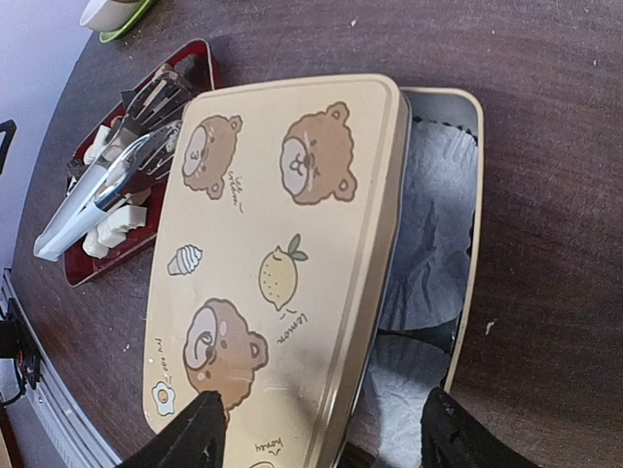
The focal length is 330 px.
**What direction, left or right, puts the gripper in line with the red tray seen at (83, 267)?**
Easy: left.

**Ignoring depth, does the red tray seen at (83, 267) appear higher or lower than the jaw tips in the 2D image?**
The red tray seen at (83, 267) is higher in the 2D image.

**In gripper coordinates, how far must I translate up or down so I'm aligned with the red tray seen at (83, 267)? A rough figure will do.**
Move the gripper 6 centimetres down.

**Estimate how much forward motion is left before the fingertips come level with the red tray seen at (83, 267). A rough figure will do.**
18 centimetres or so.

